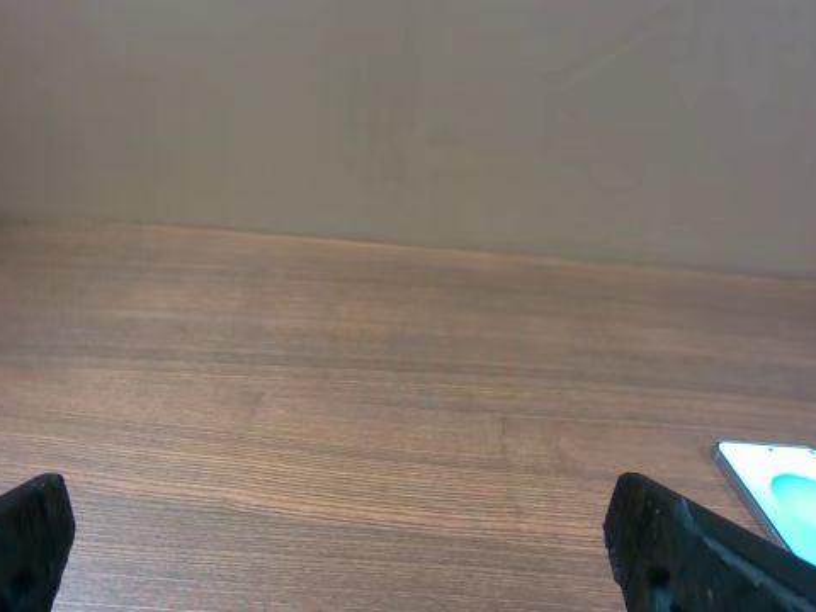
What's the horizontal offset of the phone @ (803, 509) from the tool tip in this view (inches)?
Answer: It's 10 inches to the right.
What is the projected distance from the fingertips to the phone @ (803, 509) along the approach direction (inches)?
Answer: Approx. 6 inches.
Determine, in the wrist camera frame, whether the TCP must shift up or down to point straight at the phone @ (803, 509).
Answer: Down, toward the phone @ (803, 509).
